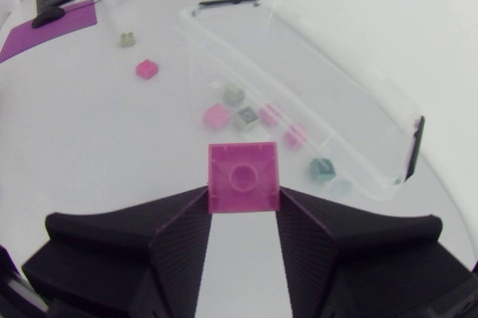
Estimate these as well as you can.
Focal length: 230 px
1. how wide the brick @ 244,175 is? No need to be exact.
3 centimetres
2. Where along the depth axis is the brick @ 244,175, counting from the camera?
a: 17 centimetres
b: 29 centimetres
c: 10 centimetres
c
